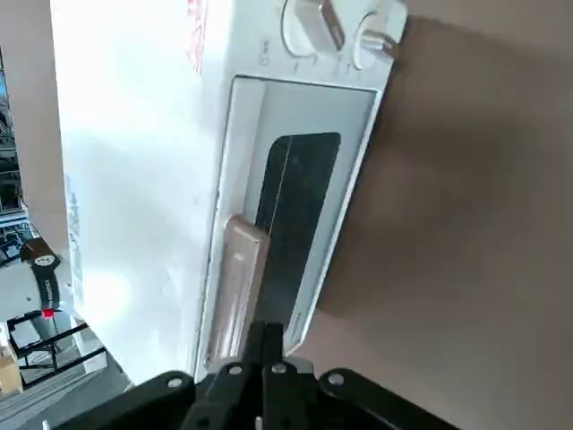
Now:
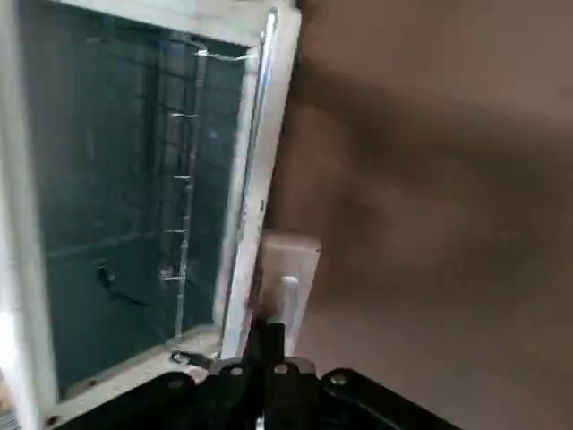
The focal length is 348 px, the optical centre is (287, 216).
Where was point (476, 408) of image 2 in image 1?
[545, 398]
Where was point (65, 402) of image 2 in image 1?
hidden
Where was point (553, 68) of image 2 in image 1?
out of view
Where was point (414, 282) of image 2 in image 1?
[493, 297]
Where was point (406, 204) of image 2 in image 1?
[492, 236]
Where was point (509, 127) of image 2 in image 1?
out of view
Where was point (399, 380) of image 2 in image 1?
[473, 374]
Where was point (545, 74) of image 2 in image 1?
out of view
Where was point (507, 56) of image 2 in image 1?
out of view
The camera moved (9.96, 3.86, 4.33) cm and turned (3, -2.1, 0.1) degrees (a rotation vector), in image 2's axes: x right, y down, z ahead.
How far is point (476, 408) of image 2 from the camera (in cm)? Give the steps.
Same point in image 1: (545, 398)
Lens distortion: small
With the camera's turn undone = (545, 398) rotated by (-3, 2.1, -0.1) degrees = (574, 427)
Shift in x = 574 - 476 = 98 px
Pixels from centre = 574 - 287 = 287 px
Depth = (focal length * move right - pixels from centre * move ahead) / shift = (348 * 9.96 - 287 * 4.33) / 98 = (3466.08 - 1242.71) / 98 = 2223.37 / 98 = 22.7 cm
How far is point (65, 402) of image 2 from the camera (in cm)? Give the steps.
Same point in image 1: hidden, so can't triangulate
Estimated depth: about 20.4 cm
